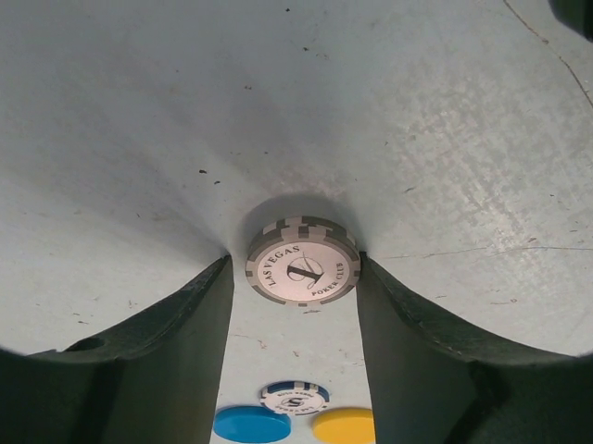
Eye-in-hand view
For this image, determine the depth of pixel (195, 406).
Approximately 3.7 inches.

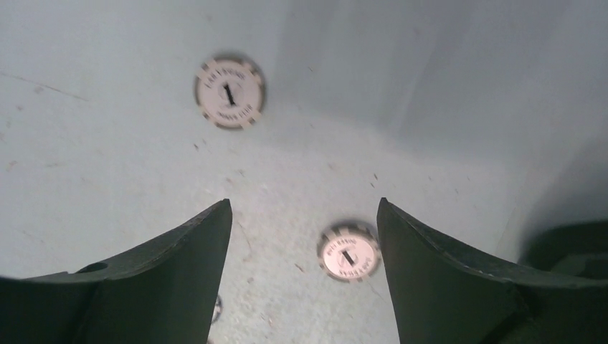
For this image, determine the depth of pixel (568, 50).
Approximately 5.8 inches.

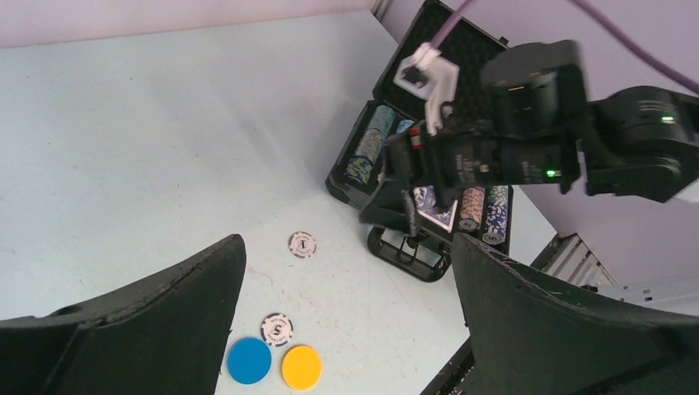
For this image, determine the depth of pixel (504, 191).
Approximately 25.6 inches.

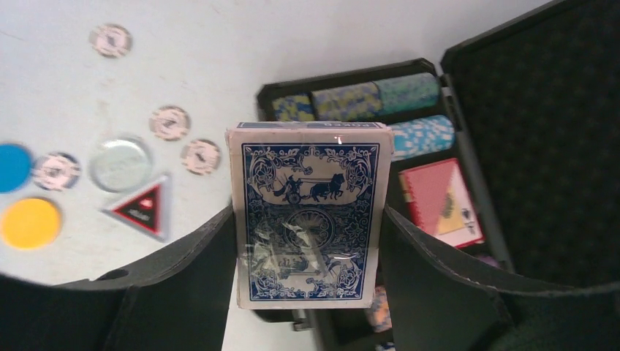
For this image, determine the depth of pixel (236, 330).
Approximately 12.9 inches.

